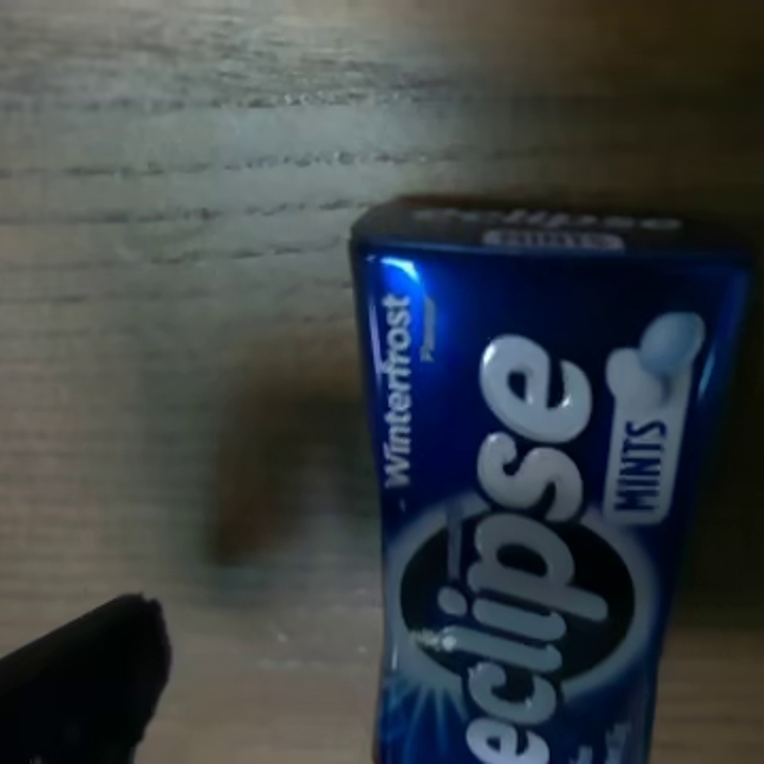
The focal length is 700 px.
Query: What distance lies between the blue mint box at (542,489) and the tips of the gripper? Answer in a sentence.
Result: The Euclidean distance from the gripper fingertips to the blue mint box at (542,489) is 3.5 centimetres.
